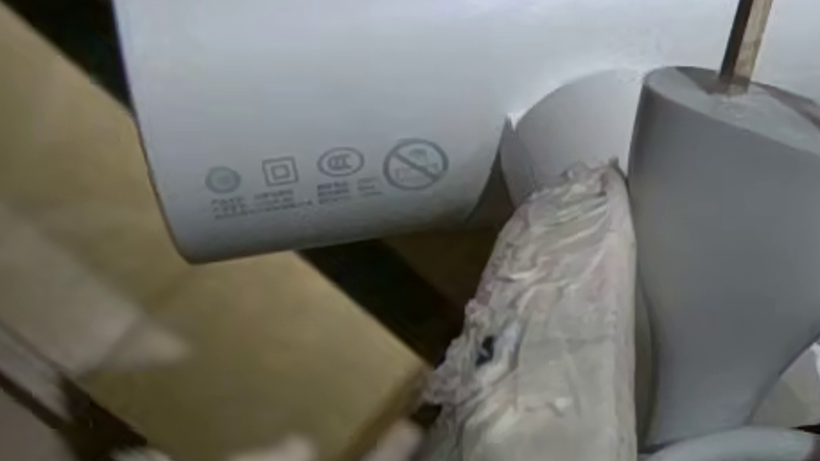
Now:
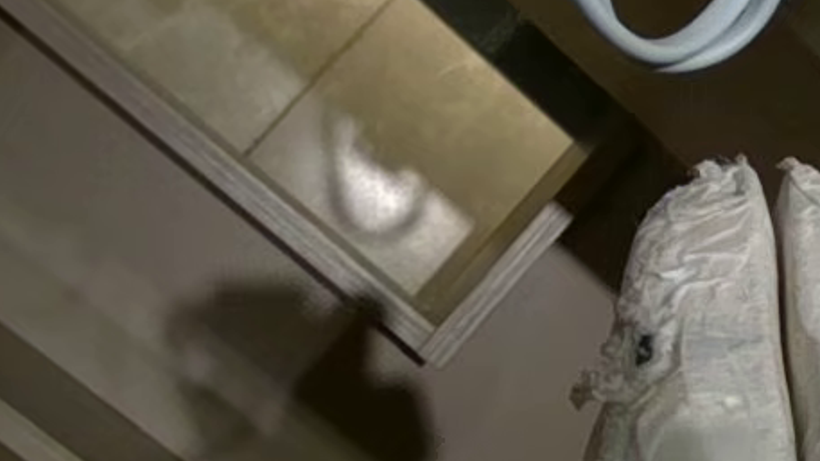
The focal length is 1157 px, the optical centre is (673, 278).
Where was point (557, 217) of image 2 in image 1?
[406, 433]
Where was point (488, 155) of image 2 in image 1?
[333, 376]
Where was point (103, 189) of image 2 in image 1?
out of view
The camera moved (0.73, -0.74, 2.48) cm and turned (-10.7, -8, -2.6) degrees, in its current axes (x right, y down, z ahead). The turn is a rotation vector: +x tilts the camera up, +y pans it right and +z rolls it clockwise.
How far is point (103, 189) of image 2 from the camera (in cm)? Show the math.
Same point in image 1: out of view, so can't triangulate
Depth ~ 66.4 cm
